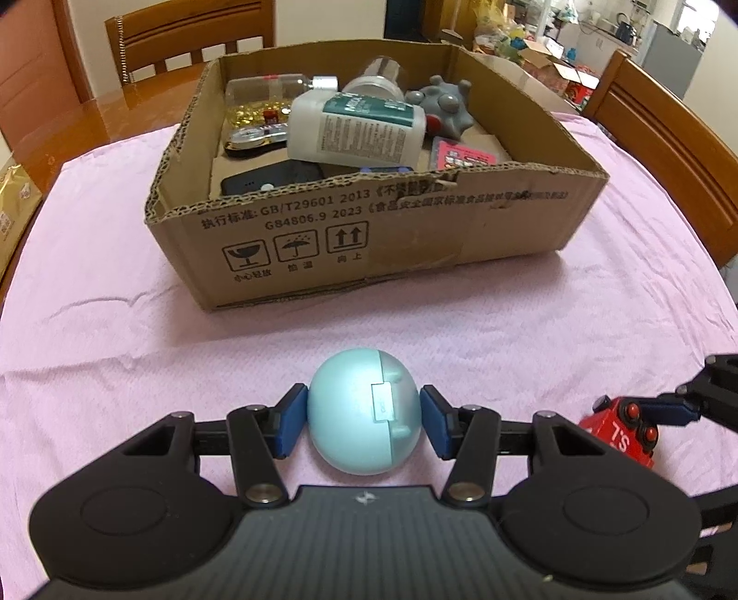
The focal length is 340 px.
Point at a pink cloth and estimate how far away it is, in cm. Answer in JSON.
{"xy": [115, 285], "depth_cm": 18.6}
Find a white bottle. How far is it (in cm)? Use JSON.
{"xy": [355, 127], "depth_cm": 18.0}
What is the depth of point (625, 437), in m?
0.129
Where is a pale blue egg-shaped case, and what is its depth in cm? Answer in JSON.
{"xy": [364, 417], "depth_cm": 13.1}
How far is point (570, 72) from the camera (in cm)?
206.2
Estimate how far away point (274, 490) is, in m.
0.061
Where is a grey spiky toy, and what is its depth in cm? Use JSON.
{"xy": [440, 105], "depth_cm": 22.1}
